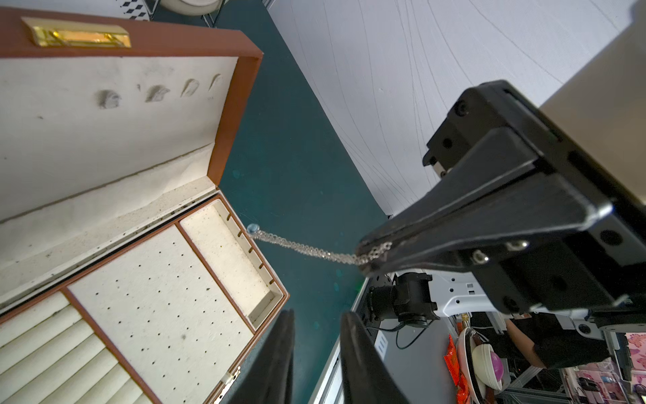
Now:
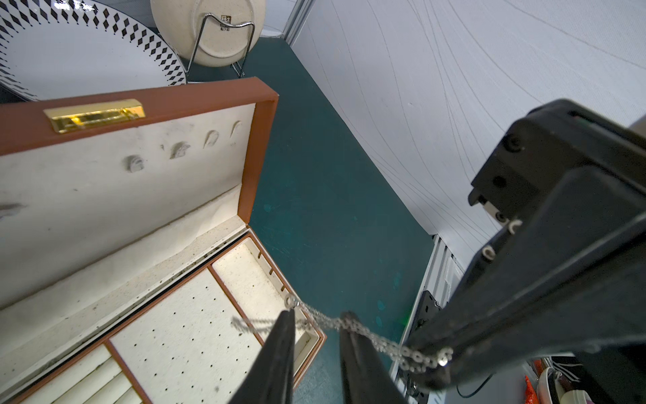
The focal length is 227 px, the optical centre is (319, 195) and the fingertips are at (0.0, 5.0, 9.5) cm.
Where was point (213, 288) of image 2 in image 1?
[181, 244]
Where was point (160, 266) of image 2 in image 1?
[123, 218]
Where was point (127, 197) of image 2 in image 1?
[95, 136]
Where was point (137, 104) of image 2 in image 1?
[123, 33]
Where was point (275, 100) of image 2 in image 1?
[259, 58]
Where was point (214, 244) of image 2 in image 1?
[182, 202]
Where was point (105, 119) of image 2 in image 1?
[90, 41]
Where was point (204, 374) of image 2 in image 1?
[171, 323]
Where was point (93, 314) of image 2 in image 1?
[46, 262]
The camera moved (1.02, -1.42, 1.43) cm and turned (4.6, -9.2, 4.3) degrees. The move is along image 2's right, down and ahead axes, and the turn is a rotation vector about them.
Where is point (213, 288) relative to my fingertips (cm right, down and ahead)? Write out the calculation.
Match in image 1: (181, 244)
Lens distortion: small, but non-square pixels can throw off triangulation
Depth: about 23.9 cm
Right of the camera: about -11.1 cm
Down from the camera: about 9.2 cm
From the fingertips = (right, down, depth) - fingertips = (-11.1, 9.2, 23.9) - (0.0, 5.0, 9.5) = (-11.1, 4.2, 14.4) cm
Between the fingers? no
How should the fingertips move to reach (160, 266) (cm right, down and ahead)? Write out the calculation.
Match in image 1: (123, 218)
Lens distortion: small, but non-square pixels can throw off triangulation
Depth: about 22.3 cm
Right of the camera: about -15.7 cm
Down from the camera: about 6.5 cm
From the fingertips = (right, down, depth) - fingertips = (-15.7, 6.5, 22.3) - (0.0, 5.0, 9.5) = (-15.7, 1.5, 12.8) cm
Between the fingers? no
